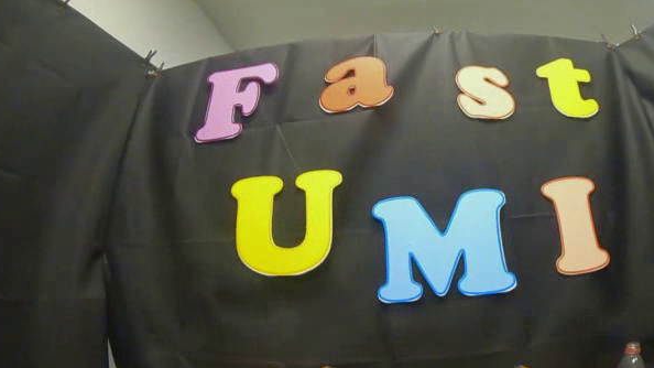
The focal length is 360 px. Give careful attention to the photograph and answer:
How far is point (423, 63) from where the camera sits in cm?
119.9

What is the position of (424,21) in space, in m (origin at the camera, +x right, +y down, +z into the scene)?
(0.655, -1.505, 2.543)

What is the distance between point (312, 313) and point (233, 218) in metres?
0.385

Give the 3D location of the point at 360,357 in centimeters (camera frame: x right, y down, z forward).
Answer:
(6.0, 47.9, 78.5)

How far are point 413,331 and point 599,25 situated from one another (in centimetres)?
286.3

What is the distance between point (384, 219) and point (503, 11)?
2370 millimetres

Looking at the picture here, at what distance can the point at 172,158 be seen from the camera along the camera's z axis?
1213 mm

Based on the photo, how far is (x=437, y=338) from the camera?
0.762 metres

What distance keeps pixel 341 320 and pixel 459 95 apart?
2.823 feet

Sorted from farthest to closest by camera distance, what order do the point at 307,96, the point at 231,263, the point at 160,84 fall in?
the point at 160,84
the point at 307,96
the point at 231,263

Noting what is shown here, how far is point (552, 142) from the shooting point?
0.936 m

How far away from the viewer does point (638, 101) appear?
882 mm

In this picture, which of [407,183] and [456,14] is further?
[456,14]

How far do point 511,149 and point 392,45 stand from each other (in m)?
0.661

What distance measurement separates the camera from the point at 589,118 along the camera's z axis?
0.949 metres

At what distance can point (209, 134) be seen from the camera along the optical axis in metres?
1.234

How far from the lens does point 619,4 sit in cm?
174.6

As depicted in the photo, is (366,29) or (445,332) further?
(366,29)

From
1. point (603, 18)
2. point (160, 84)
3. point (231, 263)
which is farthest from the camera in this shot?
point (603, 18)

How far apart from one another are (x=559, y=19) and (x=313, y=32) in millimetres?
2023

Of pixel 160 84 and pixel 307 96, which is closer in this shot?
pixel 307 96

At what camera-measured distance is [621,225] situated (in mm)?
761

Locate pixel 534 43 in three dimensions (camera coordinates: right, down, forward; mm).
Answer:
(760, -685, 1174)
